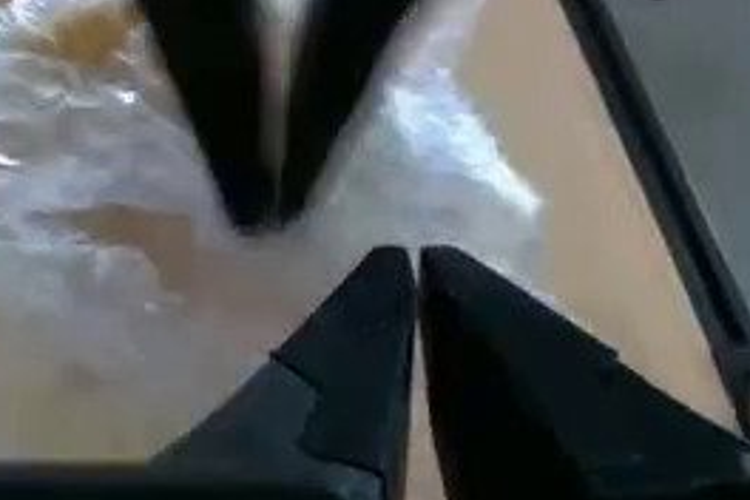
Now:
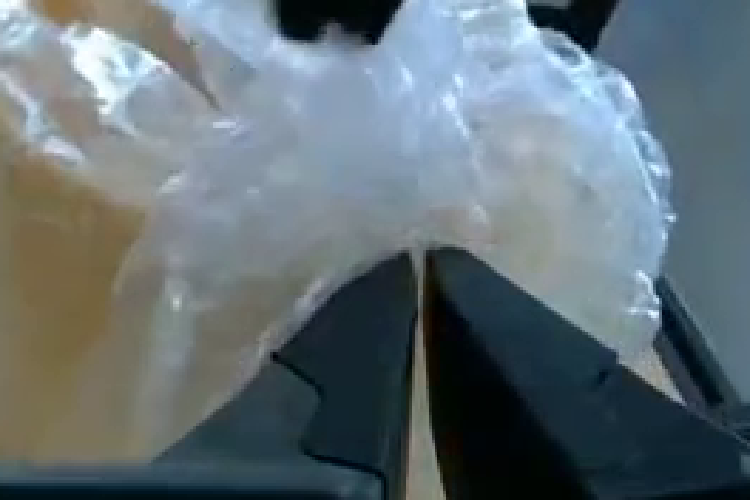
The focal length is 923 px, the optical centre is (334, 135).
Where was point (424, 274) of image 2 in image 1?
on the gripper
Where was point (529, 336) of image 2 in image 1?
on the gripper
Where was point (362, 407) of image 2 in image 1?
on the gripper
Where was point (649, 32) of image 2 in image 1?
out of view
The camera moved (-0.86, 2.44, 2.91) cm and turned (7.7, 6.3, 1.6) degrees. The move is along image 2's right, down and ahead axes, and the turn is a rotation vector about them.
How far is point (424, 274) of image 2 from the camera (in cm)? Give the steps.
In image 1: it moves with the camera, so can't triangulate
Estimated depth ≈ 9.8 cm
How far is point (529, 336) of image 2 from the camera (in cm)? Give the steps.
In image 1: it moves with the camera, so can't triangulate
Estimated depth ≈ 7.9 cm
